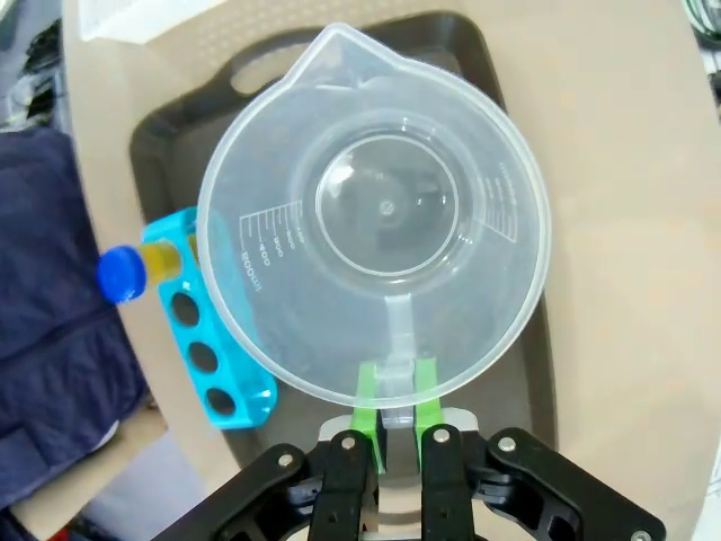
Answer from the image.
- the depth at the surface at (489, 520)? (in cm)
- ~36.4 centimeters.
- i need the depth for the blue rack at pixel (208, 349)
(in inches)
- ~11.3 inches.
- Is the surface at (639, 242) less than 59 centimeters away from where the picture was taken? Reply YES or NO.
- YES.
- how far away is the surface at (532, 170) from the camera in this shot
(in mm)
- ~96 millimeters.
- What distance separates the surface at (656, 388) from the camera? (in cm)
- ~30.8 centimeters.
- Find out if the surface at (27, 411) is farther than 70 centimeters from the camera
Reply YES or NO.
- NO.
